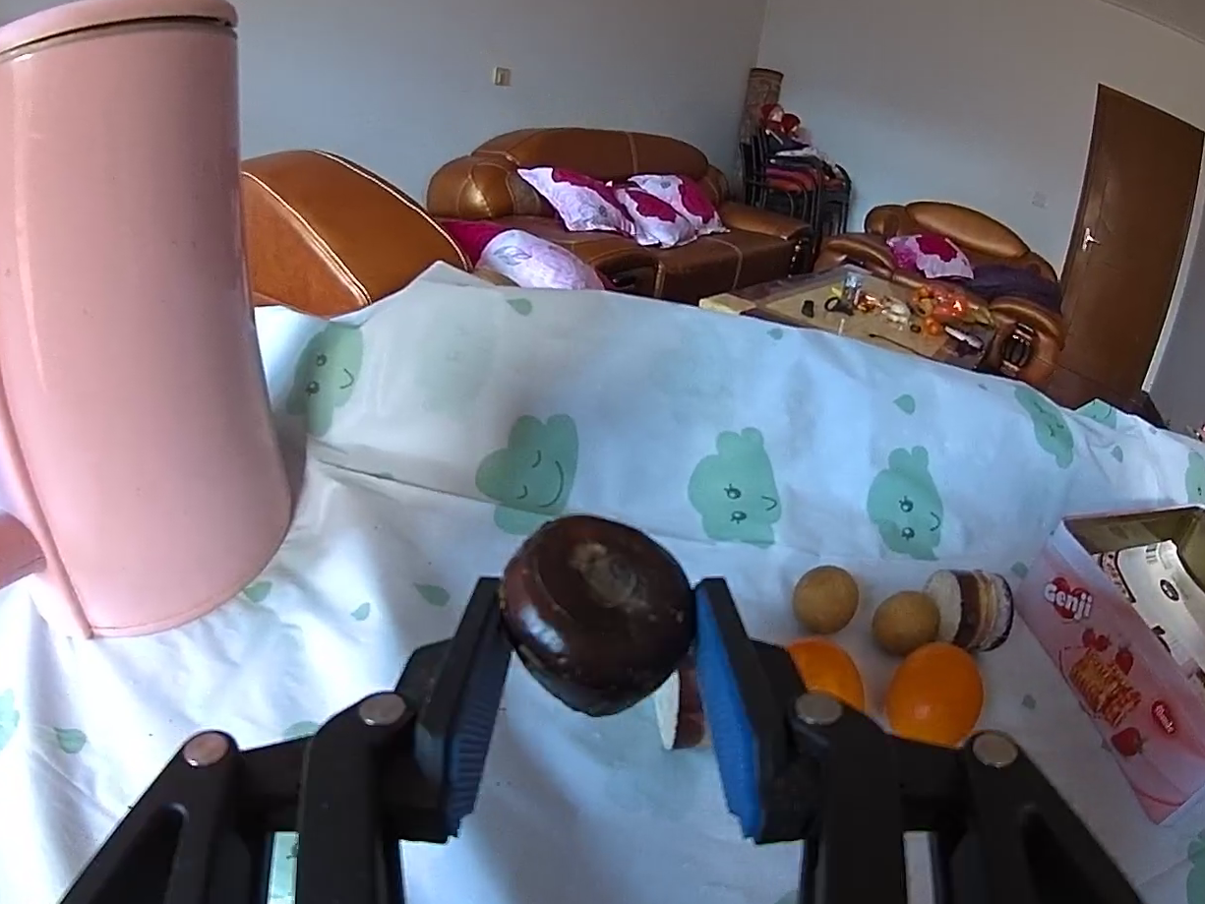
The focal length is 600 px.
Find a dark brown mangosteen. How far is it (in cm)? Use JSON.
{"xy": [595, 612], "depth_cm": 10.3}
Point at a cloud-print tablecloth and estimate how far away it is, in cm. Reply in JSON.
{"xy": [126, 755], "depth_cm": 12.5}
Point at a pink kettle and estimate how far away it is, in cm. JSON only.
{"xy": [96, 321], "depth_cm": 12.8}
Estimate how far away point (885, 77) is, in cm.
337.4
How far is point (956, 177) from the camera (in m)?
3.359
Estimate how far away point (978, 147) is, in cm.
318.2
